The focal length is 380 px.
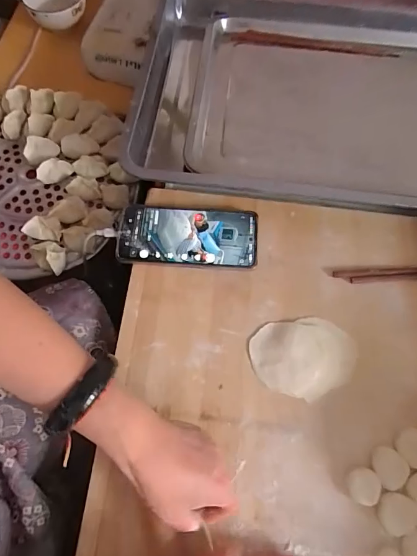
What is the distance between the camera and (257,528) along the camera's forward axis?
14.02 inches

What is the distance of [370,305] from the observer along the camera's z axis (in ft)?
1.431

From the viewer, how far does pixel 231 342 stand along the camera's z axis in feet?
1.356

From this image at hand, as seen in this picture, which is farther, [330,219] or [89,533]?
[330,219]

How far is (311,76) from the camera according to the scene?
57.6 centimetres

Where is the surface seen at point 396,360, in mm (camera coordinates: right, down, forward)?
(202, 89, 417)

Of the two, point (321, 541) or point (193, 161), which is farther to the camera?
point (193, 161)

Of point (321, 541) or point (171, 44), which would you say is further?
point (171, 44)

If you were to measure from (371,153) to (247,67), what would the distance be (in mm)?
243

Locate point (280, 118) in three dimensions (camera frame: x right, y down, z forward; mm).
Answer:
(101, -226, 538)

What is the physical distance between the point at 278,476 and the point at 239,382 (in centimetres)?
9.5

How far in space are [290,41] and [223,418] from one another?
22.98 inches

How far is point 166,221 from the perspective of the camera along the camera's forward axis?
455mm

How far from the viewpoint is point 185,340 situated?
0.412m

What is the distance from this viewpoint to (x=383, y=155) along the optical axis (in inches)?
20.19

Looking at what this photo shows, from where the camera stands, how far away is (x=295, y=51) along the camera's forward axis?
60.7 cm

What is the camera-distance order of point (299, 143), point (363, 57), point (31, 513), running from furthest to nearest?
point (363, 57)
point (299, 143)
point (31, 513)

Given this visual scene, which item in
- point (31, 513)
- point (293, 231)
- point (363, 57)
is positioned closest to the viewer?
point (31, 513)

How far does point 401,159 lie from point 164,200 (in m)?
0.319

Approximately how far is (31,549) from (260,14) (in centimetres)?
77.2

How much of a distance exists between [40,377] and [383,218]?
42.9cm

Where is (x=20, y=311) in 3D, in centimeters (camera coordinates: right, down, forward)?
(-13.9, 2.5, 27.2)

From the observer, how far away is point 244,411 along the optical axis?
38.9 cm
